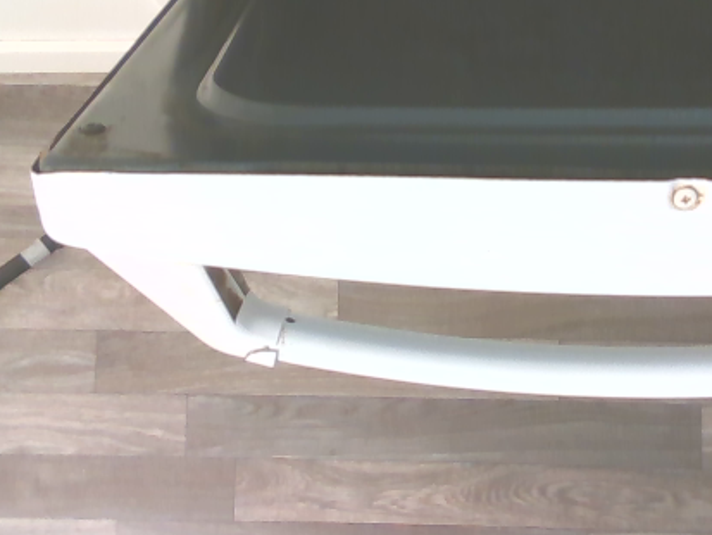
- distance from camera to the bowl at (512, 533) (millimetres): no bowl visible
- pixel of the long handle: (569, 370)
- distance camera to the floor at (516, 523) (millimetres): 1071
